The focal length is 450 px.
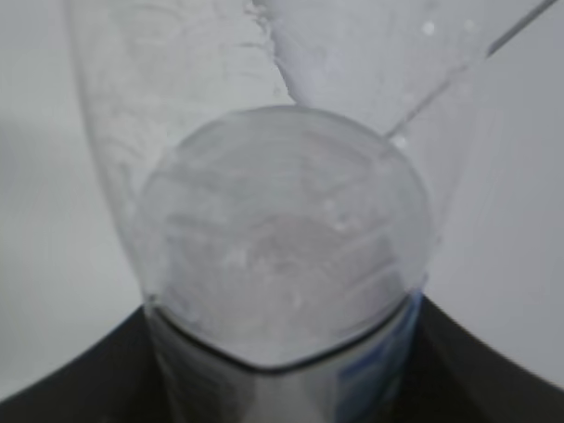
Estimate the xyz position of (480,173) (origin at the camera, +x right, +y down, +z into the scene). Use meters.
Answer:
(0.149, -0.028, 0.340)

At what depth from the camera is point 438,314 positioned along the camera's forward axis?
91mm

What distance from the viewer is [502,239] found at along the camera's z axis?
32.6cm

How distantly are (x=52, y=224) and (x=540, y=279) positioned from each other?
1.003ft

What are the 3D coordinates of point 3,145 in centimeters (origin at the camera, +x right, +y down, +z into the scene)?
(-16.1, -3.8, 26.6)

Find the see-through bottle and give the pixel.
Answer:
[287,249]

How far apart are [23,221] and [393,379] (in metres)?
0.222

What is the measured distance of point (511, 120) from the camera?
0.326m

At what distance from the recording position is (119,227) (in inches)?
10.87

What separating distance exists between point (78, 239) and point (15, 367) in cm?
7.6

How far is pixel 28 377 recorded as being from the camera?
204mm

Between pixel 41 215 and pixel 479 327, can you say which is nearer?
pixel 41 215

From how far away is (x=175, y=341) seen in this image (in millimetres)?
93

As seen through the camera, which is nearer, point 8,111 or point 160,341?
point 160,341

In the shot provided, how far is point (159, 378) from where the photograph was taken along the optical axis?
0.276 feet

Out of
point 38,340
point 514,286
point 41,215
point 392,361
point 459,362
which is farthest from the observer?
point 514,286

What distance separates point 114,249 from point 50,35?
18.9 cm

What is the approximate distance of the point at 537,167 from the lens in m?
0.311
